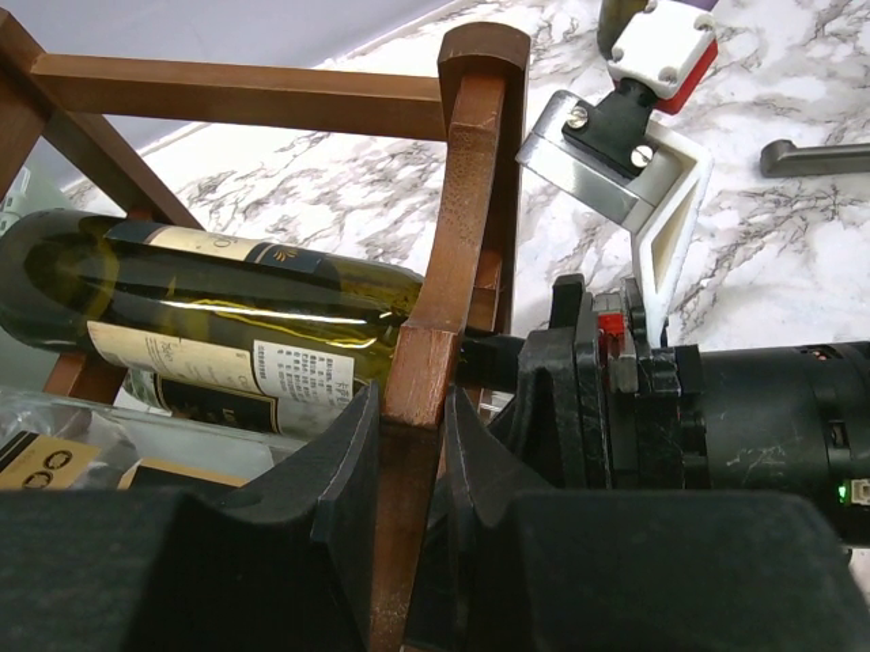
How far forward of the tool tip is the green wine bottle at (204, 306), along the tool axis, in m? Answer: 0.08 metres
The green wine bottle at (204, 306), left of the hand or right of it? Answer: left
